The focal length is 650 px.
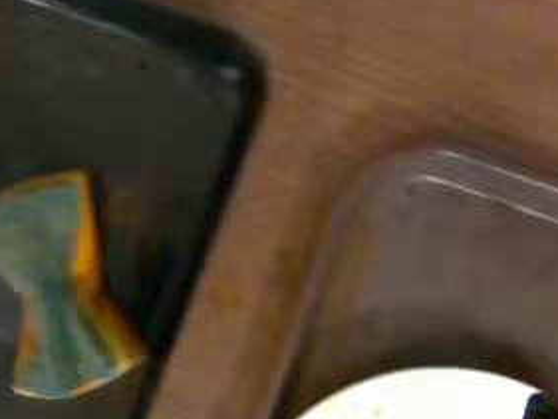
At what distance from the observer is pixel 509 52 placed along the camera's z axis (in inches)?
12.16

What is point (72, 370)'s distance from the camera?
263mm

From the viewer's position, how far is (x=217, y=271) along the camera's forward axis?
0.30 meters

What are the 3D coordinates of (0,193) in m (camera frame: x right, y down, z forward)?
(-0.129, -0.007, 0.287)

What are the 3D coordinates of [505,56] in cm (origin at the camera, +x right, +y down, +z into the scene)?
(10.3, -7.0, 30.9)

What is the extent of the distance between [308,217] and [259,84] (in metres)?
0.07

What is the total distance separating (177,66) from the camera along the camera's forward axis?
0.29m

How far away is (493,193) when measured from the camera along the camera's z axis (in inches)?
12.09

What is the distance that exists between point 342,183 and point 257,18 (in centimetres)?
8.6

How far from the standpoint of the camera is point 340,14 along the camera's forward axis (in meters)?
0.30

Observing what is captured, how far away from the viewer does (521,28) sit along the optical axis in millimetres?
309

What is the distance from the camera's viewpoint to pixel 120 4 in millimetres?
273

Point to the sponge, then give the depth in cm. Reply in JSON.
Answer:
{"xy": [48, 284], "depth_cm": 26.6}

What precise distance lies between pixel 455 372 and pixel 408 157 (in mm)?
98

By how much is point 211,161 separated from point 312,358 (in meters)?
0.10
